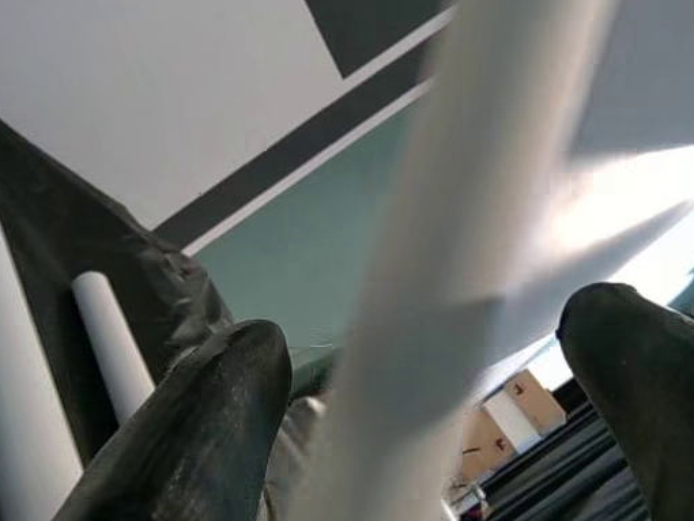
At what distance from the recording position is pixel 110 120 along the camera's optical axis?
649 millimetres

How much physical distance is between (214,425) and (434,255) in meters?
0.046

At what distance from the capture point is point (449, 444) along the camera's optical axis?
0.315ft

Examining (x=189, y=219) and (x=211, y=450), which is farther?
(x=189, y=219)

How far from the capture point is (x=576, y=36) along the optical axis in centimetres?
10.3

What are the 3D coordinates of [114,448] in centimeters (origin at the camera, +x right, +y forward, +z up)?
(-2.6, 6.5, -2.1)

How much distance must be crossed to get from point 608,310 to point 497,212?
0.97 inches

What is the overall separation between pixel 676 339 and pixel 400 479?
4.8cm

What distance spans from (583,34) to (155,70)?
61.2cm

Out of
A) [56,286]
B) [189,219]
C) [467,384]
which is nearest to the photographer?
[467,384]

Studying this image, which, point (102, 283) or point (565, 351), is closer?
point (565, 351)

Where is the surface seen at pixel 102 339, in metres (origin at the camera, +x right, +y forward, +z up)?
(-0.170, 0.400, -0.056)

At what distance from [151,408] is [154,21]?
0.614 metres

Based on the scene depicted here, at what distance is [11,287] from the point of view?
34.1cm

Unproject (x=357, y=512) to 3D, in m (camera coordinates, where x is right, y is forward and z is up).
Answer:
(0.002, 0.094, -0.043)

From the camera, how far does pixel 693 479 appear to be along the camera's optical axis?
0.063 metres

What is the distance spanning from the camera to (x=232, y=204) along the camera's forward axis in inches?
32.83

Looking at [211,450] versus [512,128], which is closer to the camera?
[211,450]

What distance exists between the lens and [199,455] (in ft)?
0.213

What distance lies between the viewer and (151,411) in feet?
0.224

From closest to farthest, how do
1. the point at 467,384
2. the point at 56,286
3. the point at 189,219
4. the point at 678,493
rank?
the point at 678,493 < the point at 467,384 < the point at 56,286 < the point at 189,219

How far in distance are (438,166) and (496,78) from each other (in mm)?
20

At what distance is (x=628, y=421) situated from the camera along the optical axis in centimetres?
7.9
